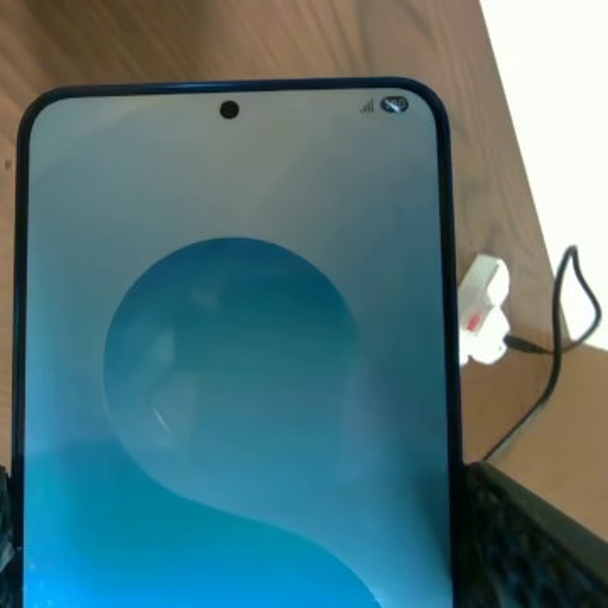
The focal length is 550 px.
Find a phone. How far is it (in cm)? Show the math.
Location: (238, 458)
Edges: (15, 347), (456, 341)
Span in pixels = √((456 - 15)² + (347 - 341)²) = 441 px
Real span ≈ 7.4 cm
Depth = focal length × real span / span in pixels = 550 × 7.4 / 441 = 9.2 cm
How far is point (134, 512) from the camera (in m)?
0.091
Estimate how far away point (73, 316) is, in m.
0.092
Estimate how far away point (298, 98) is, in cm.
9.4
